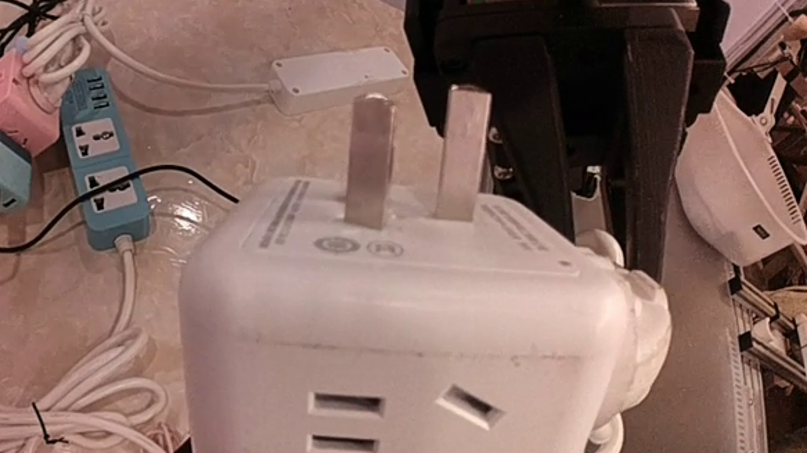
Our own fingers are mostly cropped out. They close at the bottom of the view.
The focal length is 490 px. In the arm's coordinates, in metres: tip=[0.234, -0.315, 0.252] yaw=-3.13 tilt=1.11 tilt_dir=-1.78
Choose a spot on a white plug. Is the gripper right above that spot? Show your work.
White plug: at (409, 362)
Where the gripper would land: (371, 452)
Error right in the picture ≈ -0.017 m, after correcting for the viewing angle (in raw pixels, the point is right of the landing spot)
Error up in the picture ≈ 0.004 m
Picture right, in the arm's axes = (cos(yaw), sin(yaw)) = (cos(-3.13), sin(-3.13)) = (-1.000, -0.012)
Picture up, in the arm's axes = (-sin(yaw), cos(yaw)) = (0.012, -1.000)
Move = error right × picture right + error up × picture up = -0.017 × (-1.000, -0.012) + 0.004 × (0.012, -1.000) = (0.017, -0.004) m
Target = tip + move = (0.234, -0.315) + (0.017, -0.004) = (0.251, -0.319) m
Distance to move = √(0.017² + (-0.004)²) = 0.017 m
Lined up (within 0.02 m)? 0.017 < 0.02, so yes
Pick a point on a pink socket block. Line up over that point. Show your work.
Pink socket block: at (8, 111)
Where the gripper would land: (371, 452)
Error right in the picture ≈ -0.195 m
Error up in the picture ≈ 0.201 m
Picture right, in the arm's axes = (cos(yaw), sin(yaw)) = (cos(-3.13), sin(-3.13)) = (-1.000, -0.012)
Picture up, in the arm's axes = (-sin(yaw), cos(yaw)) = (0.012, -1.000)
Move = error right × picture right + error up × picture up = -0.195 × (-1.000, -0.012) + 0.201 × (0.012, -1.000) = (0.197, -0.199) m
Target = tip + move = (0.234, -0.315) + (0.197, -0.199) = (0.431, -0.514) m
Distance to move = √(0.197² + (-0.199)²) = 0.280 m
Lined up before moving (within 0.02 m)? 0.280 ≥ 0.02, so no
